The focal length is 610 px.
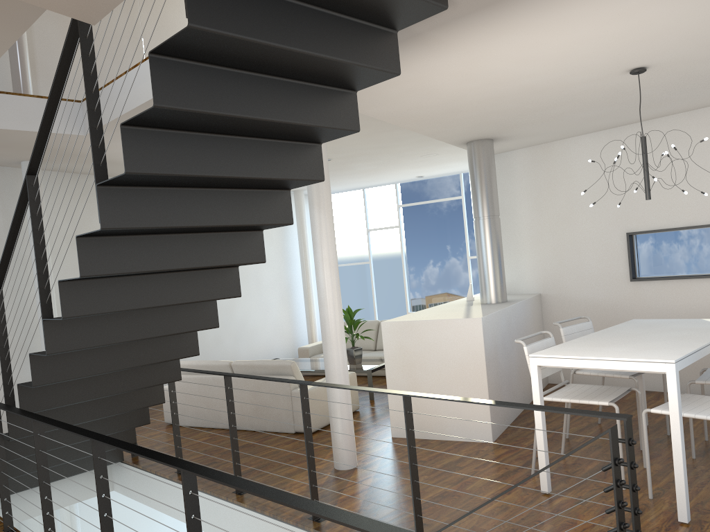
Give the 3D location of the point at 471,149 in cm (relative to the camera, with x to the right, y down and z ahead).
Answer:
(97, -110, 508)

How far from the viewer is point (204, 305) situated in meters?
3.40

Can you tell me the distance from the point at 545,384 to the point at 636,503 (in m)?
3.72

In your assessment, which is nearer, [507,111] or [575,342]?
[575,342]

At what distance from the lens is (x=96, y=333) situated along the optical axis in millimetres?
2973

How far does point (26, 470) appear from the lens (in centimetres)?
384

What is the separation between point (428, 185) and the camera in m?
8.90

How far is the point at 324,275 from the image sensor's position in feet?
12.5

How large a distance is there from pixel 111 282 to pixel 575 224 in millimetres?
4047

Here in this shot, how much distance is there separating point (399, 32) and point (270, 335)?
629cm

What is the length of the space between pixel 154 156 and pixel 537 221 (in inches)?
167

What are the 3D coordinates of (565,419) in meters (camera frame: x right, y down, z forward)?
(1.27, 0.83, 3.71)

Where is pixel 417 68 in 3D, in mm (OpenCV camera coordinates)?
(303, -1042, 3001)

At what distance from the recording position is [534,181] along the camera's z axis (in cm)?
564

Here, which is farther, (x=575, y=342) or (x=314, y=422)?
(x=314, y=422)

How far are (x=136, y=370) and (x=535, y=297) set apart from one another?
11.4 ft

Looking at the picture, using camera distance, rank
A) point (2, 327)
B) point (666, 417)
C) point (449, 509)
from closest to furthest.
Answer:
point (449, 509) → point (2, 327) → point (666, 417)

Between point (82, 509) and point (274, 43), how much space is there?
205 inches

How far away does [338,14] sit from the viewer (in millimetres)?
2153

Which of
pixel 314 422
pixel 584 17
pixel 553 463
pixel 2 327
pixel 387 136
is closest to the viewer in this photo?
pixel 553 463

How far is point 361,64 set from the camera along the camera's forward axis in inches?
87.8

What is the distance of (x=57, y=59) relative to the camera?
583 centimetres
